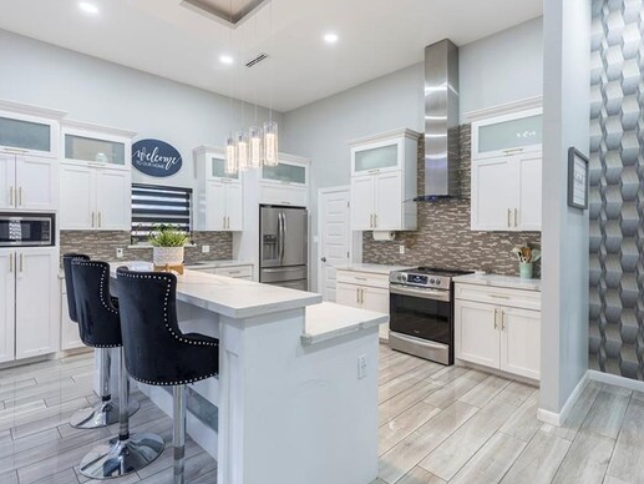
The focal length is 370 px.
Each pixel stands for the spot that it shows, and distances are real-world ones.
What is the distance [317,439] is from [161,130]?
16.4 ft

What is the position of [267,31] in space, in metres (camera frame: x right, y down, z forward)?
(-0.49, -1.91, 3.33)

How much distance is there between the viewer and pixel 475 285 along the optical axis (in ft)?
12.0

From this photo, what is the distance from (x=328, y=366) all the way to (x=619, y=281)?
3002mm

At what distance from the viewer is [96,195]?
4.53m

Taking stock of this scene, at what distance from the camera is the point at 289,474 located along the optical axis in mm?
1717

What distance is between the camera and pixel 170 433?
2.69 m

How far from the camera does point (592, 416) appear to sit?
2757 mm

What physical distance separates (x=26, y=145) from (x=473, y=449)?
193 inches

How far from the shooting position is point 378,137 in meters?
4.84

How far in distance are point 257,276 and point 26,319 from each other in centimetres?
281

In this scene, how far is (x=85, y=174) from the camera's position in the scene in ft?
14.5

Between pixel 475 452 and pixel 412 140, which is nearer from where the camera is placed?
pixel 475 452

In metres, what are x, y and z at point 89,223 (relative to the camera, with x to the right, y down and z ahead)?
(-2.74, -0.22, 4.48)

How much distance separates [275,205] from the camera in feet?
20.0

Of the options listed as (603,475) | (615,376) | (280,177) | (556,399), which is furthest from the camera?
(280,177)

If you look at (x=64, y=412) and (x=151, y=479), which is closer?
(x=151, y=479)

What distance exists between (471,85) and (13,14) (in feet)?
16.6

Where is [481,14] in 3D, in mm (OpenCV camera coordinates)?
(1676, -2385, 3752)

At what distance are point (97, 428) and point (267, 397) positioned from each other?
189 centimetres

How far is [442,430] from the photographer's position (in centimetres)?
260

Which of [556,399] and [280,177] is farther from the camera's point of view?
[280,177]

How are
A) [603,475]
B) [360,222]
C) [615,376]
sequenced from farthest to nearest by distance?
[360,222] → [615,376] → [603,475]
